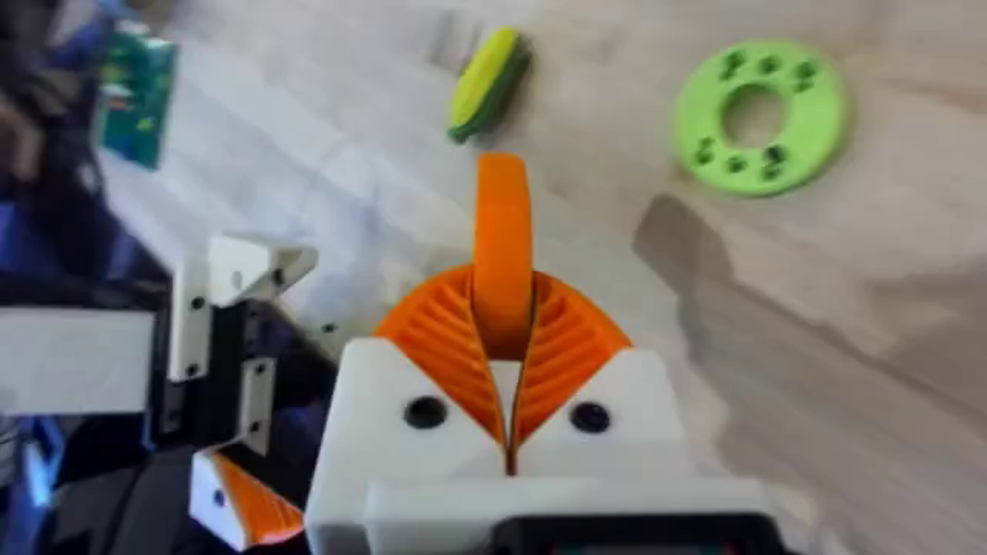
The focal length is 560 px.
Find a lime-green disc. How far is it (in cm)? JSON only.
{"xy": [776, 67], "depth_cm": 31.5}
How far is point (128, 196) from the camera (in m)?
0.752
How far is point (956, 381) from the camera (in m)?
0.276
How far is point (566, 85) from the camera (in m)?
0.401
